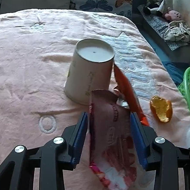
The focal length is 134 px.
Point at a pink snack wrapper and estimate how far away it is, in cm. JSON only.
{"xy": [112, 136], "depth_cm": 12.8}
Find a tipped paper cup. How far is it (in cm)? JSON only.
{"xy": [90, 71], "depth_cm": 15.9}
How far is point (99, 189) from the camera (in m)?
0.129
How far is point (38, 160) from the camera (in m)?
0.064
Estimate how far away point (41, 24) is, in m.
0.320
